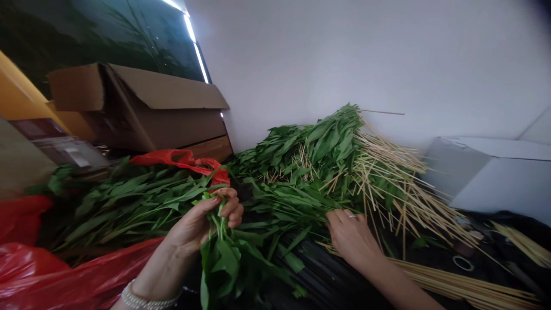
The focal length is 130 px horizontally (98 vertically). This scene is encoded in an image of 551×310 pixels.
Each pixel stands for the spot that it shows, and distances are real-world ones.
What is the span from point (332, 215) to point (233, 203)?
22.2 cm

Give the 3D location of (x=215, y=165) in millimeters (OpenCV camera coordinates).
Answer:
(-166, 28, 342)

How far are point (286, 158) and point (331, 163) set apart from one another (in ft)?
0.702

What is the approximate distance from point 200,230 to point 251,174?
44.1 centimetres

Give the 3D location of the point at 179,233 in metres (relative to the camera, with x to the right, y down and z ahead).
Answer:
(-0.134, 0.135, 0.177)

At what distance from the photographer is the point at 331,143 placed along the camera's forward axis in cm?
41.1

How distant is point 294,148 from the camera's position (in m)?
0.603

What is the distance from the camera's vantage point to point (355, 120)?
45.3 cm

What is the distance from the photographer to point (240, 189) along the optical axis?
0.514 meters

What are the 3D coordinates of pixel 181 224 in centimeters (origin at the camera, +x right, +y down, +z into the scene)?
(-13.1, 11.9, 17.7)

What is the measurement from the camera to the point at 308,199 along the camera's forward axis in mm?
367

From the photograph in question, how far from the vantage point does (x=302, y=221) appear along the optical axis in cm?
35.2

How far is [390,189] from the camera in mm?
376

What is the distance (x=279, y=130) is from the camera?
61.4cm

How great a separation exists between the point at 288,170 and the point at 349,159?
0.815ft

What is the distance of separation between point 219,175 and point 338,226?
0.949 ft

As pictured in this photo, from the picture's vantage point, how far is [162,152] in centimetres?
34.0

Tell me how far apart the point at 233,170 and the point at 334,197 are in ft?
1.563
